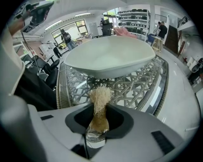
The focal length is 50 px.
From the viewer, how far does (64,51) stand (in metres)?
3.924

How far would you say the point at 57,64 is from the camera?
1.173 metres

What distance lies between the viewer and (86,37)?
1837 mm
